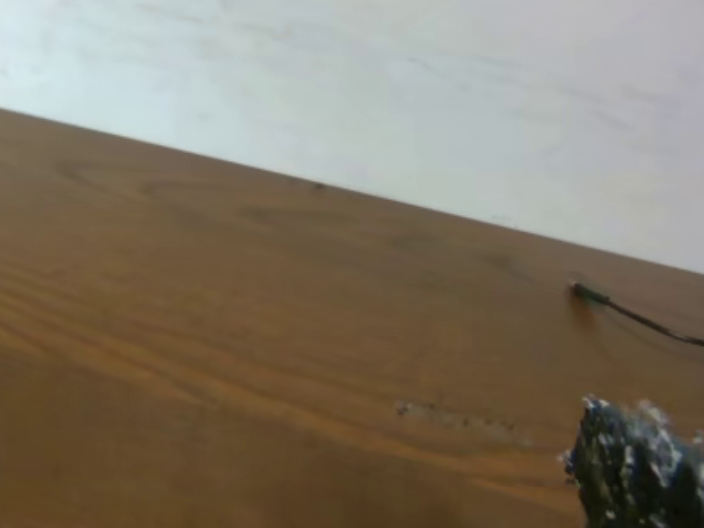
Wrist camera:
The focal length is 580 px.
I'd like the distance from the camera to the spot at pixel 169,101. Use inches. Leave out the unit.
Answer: 24.0
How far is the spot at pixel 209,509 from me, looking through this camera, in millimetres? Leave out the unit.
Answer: 273
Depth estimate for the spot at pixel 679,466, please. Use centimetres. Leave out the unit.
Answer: 8.1
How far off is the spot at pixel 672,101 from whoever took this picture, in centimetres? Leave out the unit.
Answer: 56.0
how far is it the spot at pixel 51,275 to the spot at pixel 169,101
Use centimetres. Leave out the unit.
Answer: 28.4
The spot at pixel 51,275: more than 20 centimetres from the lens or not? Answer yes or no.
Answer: yes
